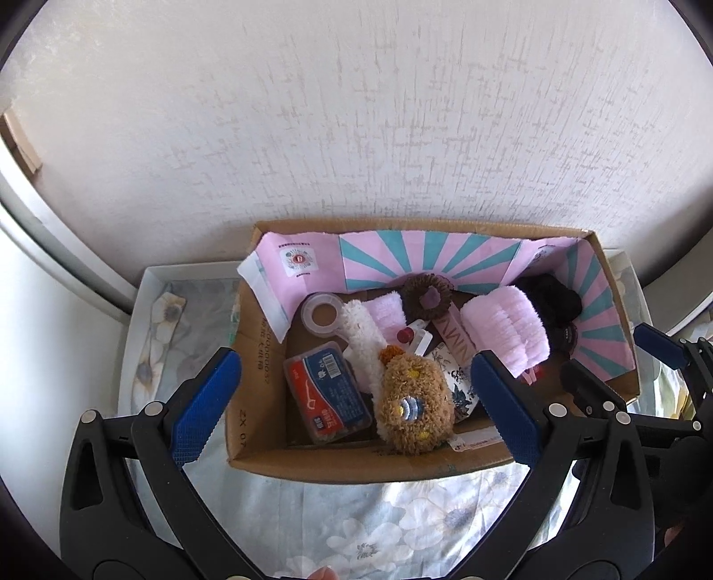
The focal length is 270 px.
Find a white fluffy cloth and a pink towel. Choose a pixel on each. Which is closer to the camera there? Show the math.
White fluffy cloth: pixel (363, 339), depth ~ 21.5 cm
Pink towel: pixel (506, 328), depth ~ 19.1 cm
Comparison: 19.1 < 21.5
Closer: pink towel
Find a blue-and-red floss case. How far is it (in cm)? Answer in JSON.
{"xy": [328, 393], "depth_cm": 22.1}
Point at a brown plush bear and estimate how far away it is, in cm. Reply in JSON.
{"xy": [412, 406], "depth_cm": 16.8}
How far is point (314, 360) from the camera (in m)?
0.236
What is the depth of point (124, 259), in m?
0.263
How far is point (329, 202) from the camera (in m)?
0.216
